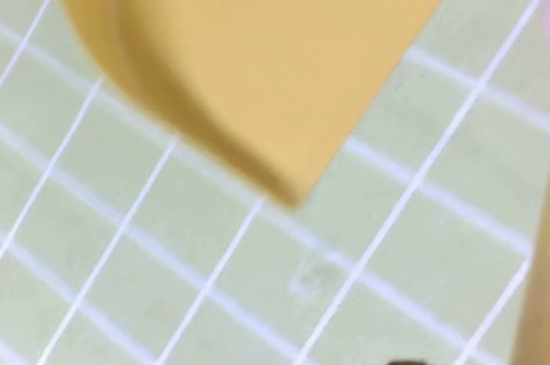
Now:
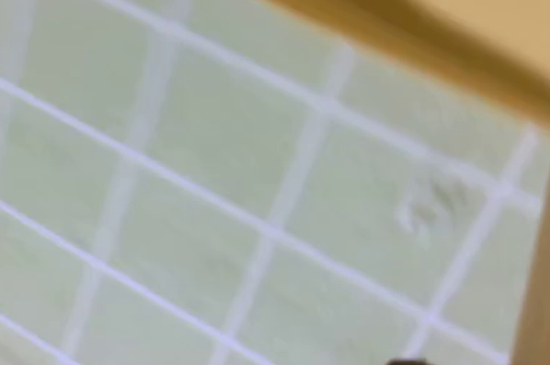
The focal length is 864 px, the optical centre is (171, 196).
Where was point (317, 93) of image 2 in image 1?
[252, 195]
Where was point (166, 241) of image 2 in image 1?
[131, 288]
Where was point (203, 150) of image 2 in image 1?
[171, 225]
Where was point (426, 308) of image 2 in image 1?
[299, 352]
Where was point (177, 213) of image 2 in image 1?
[144, 268]
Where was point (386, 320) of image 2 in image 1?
[271, 359]
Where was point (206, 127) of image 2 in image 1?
[176, 209]
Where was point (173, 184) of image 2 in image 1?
[145, 247]
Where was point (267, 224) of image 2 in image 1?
[204, 282]
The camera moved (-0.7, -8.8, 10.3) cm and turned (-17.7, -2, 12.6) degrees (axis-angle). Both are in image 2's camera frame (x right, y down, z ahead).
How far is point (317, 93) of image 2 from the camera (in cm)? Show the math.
In image 1: (252, 195)
Lens distortion: small
With the camera's turn undone = (252, 195) rotated by (17.7, 2, -12.6) degrees = (255, -102)
Disparity in y = -102 - 93 = -195 px
Pixels from centre = -102 - 196 = -298 px
Depth = (focal length · move down - pixels from centre · move ahead) / disparity = (864 · (-8.8) - (-298) · 10.3) / (-195) = (-7603.2 - (-3069.4)) / (-195) = -4533.8 / (-195) = 23.3 cm
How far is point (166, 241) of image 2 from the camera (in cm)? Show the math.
In image 1: (131, 288)
Lens distortion: small
With the camera's turn undone = (131, 288) rotated by (17.7, 2, -12.6) degrees = (152, 24)
Disparity in y = 24 - 241 = -217 px
Pixels from centre = 24 - 196 = -172 px
Depth = (focal length · move down - pixels from centre · move ahead) / disparity = (864 · (-8.8) - (-172) · 10.3) / (-217) = (-7603.2 - (-1771.6)) / (-217) = -5831.6 / (-217) = 26.9 cm
